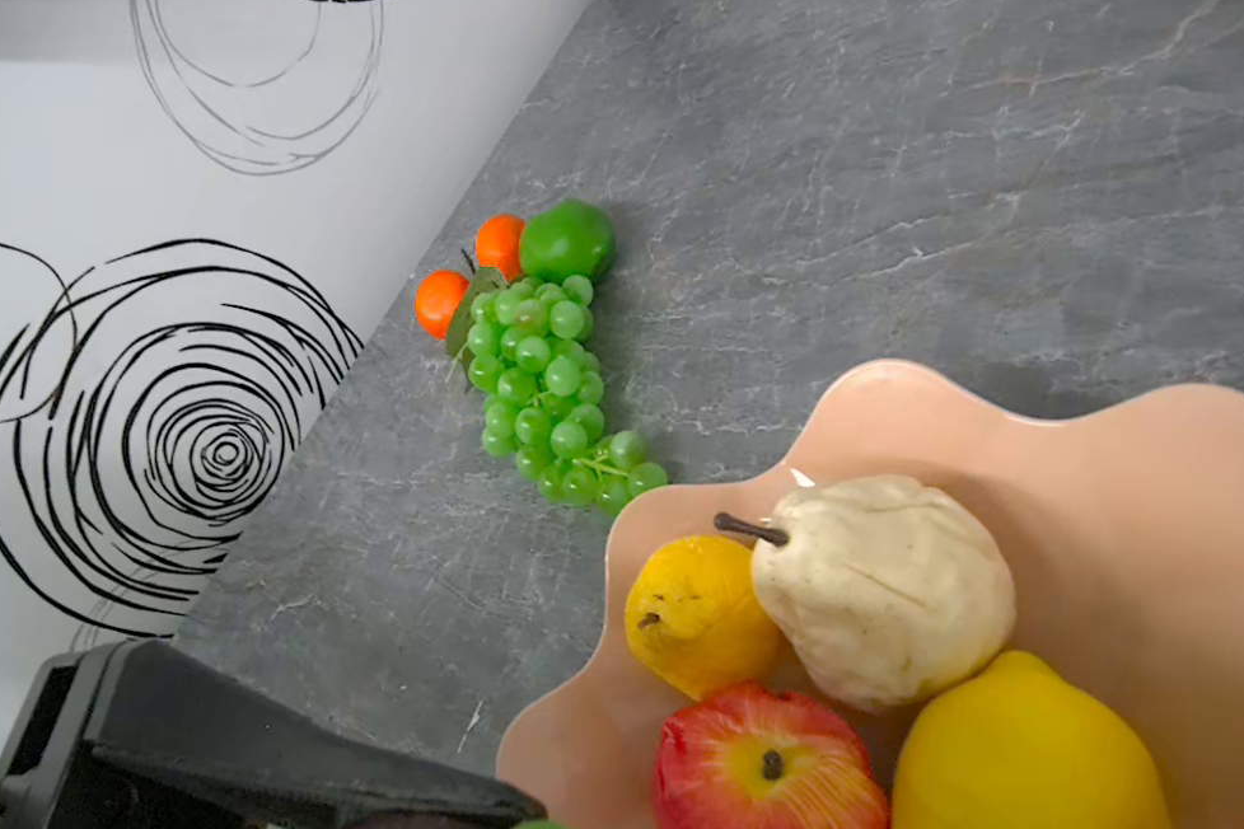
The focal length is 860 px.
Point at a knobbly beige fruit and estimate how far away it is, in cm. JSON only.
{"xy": [885, 588], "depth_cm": 22.6}
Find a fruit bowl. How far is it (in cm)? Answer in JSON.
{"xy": [1172, 533], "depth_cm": 22.8}
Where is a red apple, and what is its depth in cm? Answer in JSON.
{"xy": [761, 810], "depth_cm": 23.2}
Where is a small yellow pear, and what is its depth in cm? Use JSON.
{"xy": [695, 613], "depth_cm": 26.8}
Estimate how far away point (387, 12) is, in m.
0.699
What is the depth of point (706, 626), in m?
0.268
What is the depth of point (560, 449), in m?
0.422
